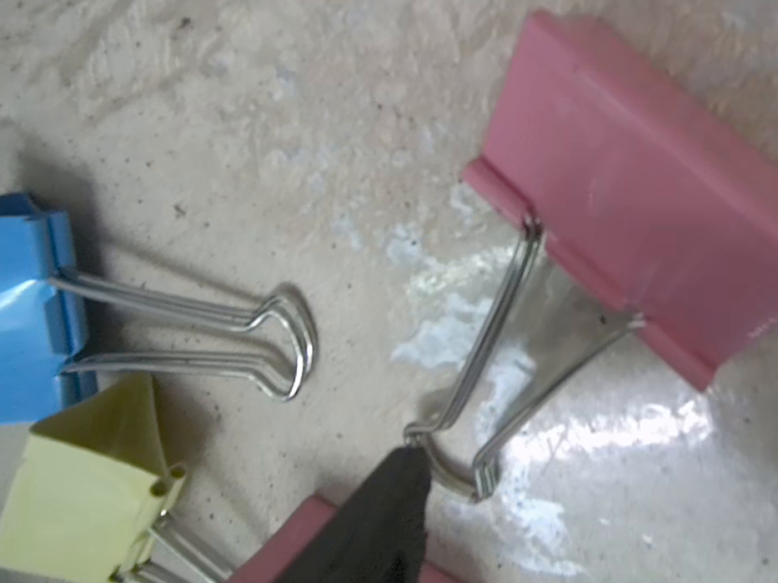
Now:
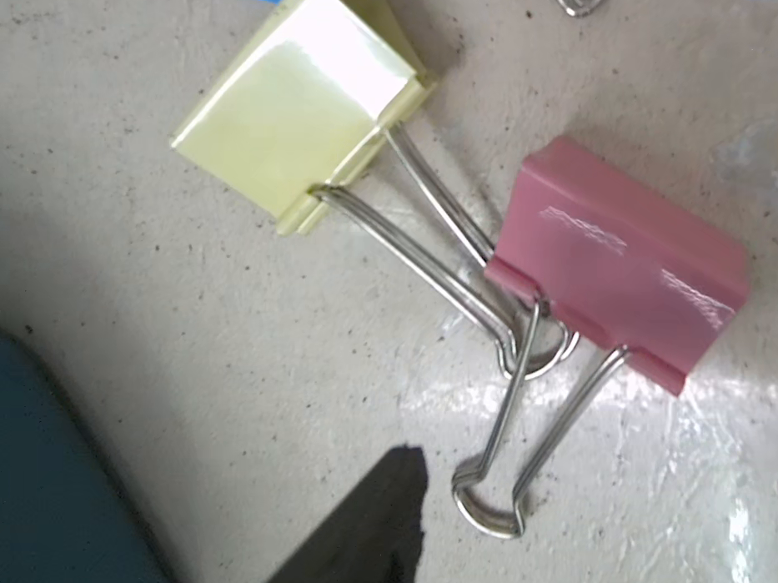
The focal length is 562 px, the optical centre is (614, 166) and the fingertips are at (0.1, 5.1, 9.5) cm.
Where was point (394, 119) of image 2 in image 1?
[152, 519]
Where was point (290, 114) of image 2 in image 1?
[69, 527]
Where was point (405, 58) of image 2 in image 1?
[145, 466]
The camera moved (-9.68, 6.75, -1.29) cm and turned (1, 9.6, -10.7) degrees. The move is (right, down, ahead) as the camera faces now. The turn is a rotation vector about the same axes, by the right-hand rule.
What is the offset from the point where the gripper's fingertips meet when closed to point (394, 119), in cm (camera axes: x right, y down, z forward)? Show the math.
Same point in image 1: (152, 519)
Lens distortion: small
With the camera's turn undone = (152, 519) rotated by (-1, -9.6, 10.7) degrees = (-116, 481)
Disparity in x = -116 - 394 = -510 px
Pixels from centre = -116 - 614 = -730 px
Depth = (focal length * move right - pixels from centre * move ahead) / disparity = (562 * (-9.68) - (-730) * (-1.29)) / (-510) = (-5440.16 - 941.7) / (-510) = -6381.86 / (-510) = 12.5 cm
Right of the camera = (x - centre x) * depth / focal length = (394 - 614) * 12.5 / 562 = -4.9 cm
Down from the camera = (y - centre y) * depth / focal length = (119 - 166) * 12.5 / 562 = -1.0 cm
Offset = (right, down, depth) - fingertips = (-4.9, -1.0, 12.5) - (0.1, 5.1, 9.5) = (-5.0, -6.1, 3.0) cm
Would closing now pinch that exact spot? no
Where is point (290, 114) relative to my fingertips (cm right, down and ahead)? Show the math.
Same point in image 1: (69, 527)
Lens distortion: small
With the camera's turn undone = (69, 527) rotated by (-1, -9.6, 10.7) degrees = (-240, 481)
Disparity in x = -240 - 290 = -530 px
Pixels from centre = -240 - 614 = -854 px
Depth = (focal length * move right - pixels from centre * move ahead) / disparity = (562 * (-9.68) - (-854) * (-1.29)) / (-530) = (-5440.16 - 1101.66) / (-530) = -6541.82 / (-530) = 12.3 cm
Right of the camera = (x - centre x) * depth / focal length = (290 - 614) * 12.3 / 562 = -7.1 cm
Down from the camera = (y - centre y) * depth / focal length = (114 - 166) * 12.3 / 562 = -1.1 cm
Offset = (right, down, depth) - fingertips = (-7.1, -1.1, 12.3) - (0.1, 5.1, 9.5) = (-7.2, -6.2, 2.8) cm
Would closing now pinch that exact spot? no
